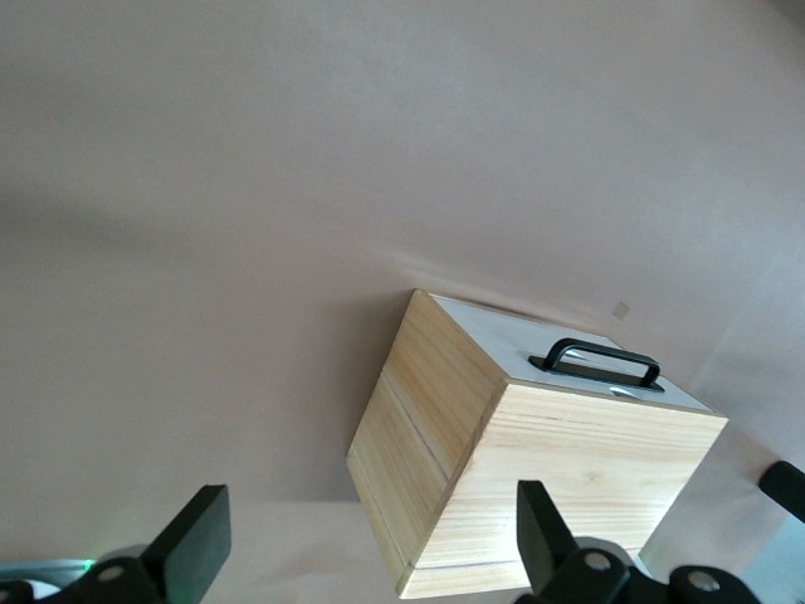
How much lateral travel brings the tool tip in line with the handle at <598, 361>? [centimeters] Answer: right: 22.6
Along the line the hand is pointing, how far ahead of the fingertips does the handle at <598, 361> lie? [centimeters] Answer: 38.3
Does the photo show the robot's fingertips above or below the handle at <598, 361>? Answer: below
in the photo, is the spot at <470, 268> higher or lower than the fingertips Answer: higher
